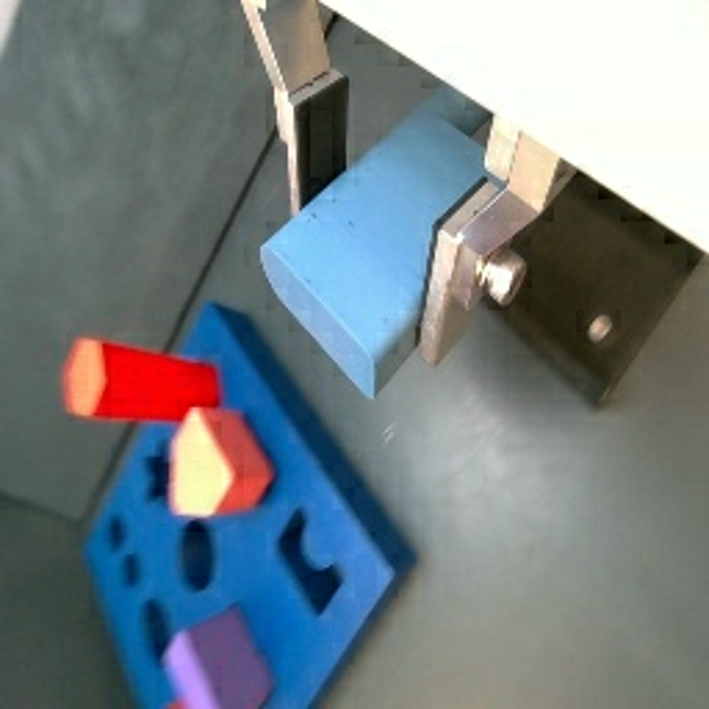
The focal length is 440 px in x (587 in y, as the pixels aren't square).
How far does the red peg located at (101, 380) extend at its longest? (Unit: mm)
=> 105
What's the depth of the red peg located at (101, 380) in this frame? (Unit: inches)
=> 10.7
